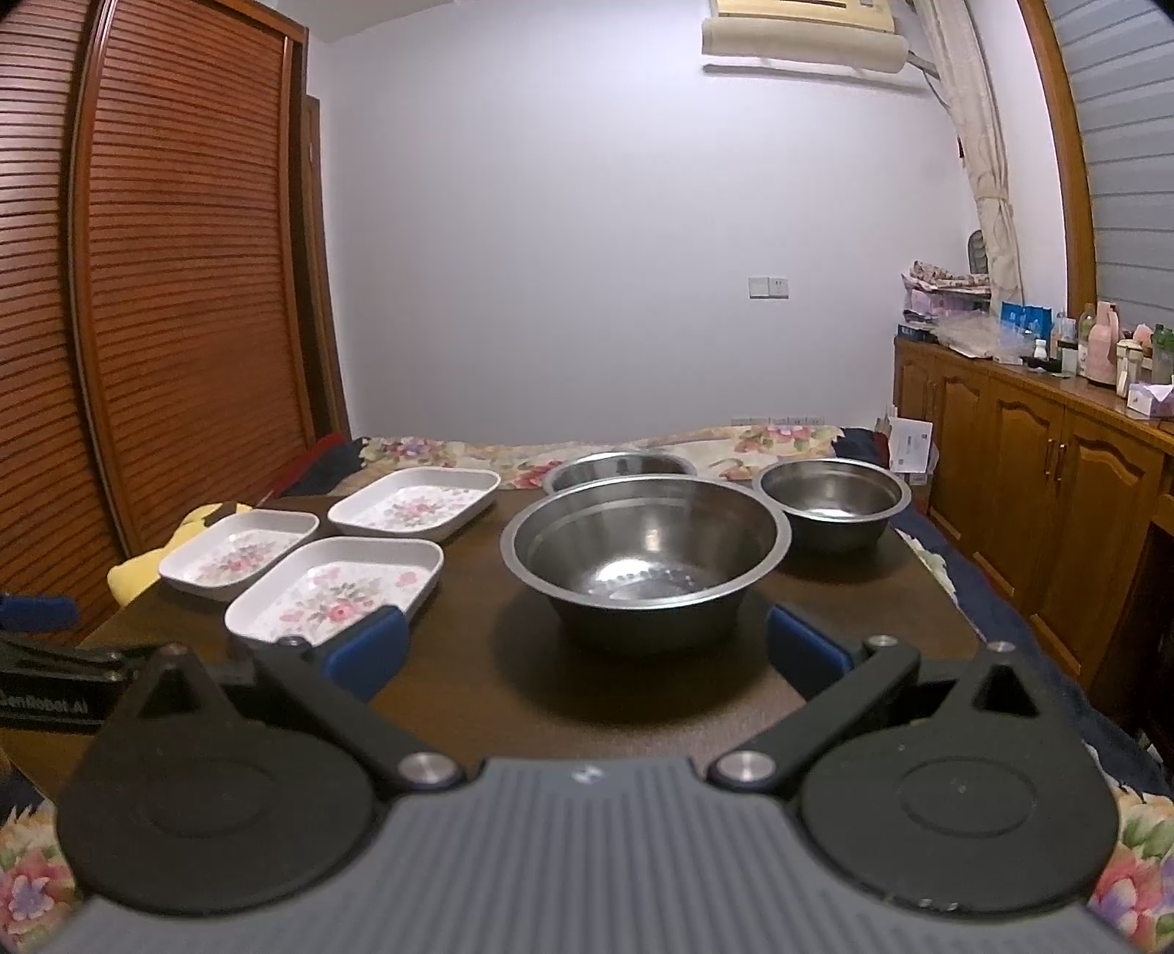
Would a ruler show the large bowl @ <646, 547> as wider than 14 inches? No.
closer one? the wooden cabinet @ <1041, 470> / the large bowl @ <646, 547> The large bowl.
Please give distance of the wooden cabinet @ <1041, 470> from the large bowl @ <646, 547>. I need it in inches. 54.3 inches.
